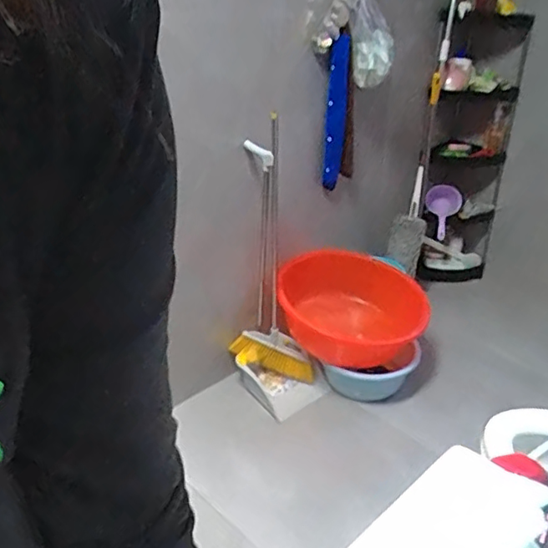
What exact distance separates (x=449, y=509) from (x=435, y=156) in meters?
2.252

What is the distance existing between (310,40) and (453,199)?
92.7 centimetres

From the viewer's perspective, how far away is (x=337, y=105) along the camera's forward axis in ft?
6.147

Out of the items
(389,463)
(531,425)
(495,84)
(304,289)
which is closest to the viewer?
(531,425)

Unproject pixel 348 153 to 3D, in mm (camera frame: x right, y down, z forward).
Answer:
(266, -429, 2029)

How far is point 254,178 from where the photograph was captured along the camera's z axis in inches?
69.69

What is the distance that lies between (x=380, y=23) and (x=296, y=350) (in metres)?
1.075

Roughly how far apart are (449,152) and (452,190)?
0.979ft

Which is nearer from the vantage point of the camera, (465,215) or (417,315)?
(417,315)

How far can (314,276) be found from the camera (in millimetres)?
1876

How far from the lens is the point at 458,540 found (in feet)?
1.536

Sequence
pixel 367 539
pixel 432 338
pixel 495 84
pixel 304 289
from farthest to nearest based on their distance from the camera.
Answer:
pixel 432 338, pixel 495 84, pixel 304 289, pixel 367 539

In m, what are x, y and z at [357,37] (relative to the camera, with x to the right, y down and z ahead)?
(0.264, -0.753, 1.814)

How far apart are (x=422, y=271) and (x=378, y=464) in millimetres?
1213

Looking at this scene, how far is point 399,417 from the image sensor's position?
1.864 metres

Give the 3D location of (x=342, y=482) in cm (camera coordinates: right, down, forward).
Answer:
(18.8, 57.7, 157.8)

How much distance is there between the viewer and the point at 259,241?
1838 mm

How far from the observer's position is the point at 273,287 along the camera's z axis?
1.854 meters

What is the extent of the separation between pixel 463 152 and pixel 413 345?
3.241ft

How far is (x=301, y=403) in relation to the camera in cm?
191.6

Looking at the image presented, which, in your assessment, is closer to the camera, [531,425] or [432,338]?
[531,425]

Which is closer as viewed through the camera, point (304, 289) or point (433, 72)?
point (304, 289)

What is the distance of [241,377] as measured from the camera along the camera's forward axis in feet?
6.205
